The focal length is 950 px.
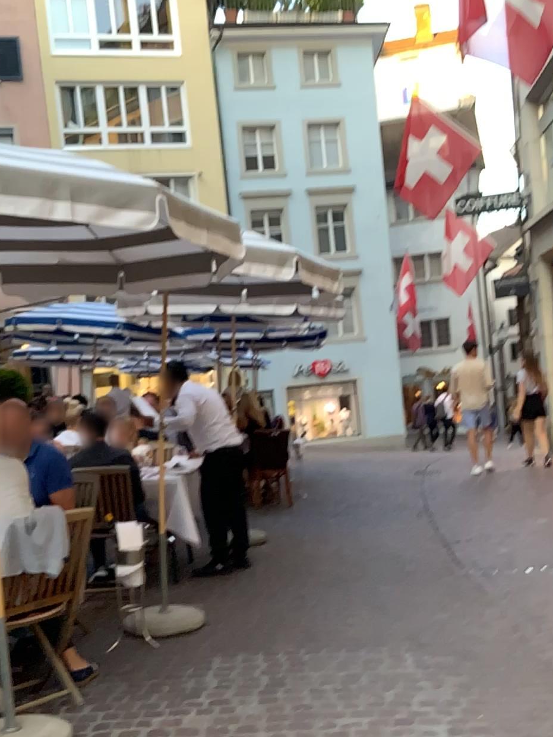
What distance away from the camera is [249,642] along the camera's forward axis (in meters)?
4.71

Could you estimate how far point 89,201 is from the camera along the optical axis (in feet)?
9.57

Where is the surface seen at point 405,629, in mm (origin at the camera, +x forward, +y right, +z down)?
(4773, 654, 1317)

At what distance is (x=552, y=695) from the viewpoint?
150 inches

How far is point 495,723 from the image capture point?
3580mm

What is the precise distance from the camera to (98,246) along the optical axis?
4.44 meters

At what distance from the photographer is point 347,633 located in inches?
187

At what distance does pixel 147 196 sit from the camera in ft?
9.79

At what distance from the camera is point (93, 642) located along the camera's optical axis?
4864 millimetres

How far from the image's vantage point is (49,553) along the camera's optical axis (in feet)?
12.8
